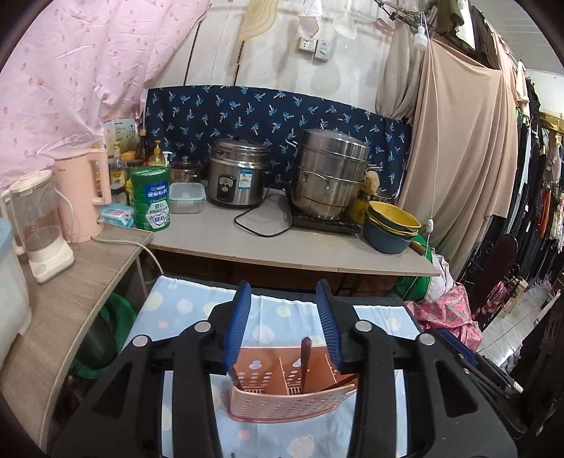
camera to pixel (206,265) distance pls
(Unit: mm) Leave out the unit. 640
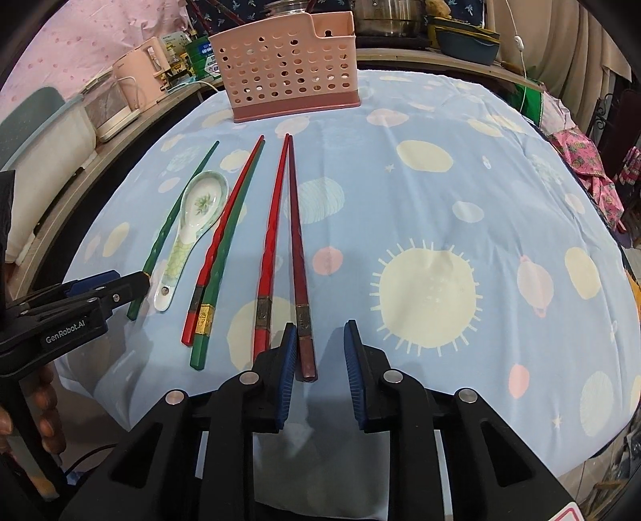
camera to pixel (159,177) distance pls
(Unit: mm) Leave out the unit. 257
